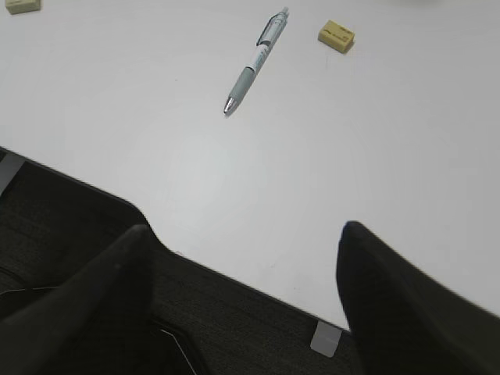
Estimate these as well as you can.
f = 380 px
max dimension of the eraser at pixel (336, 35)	36 millimetres
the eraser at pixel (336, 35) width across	25 millimetres
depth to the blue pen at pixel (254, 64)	383 millimetres
